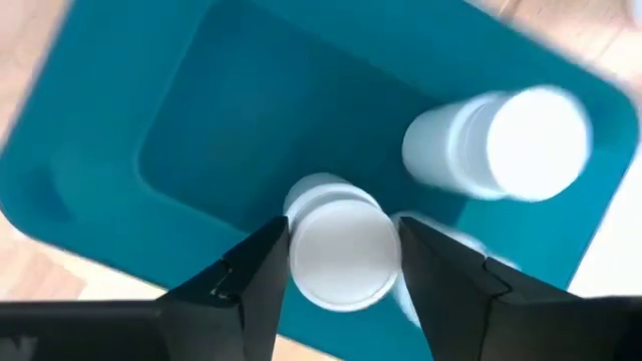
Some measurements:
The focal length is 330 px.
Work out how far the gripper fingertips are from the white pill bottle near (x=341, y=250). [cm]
0.8 cm.
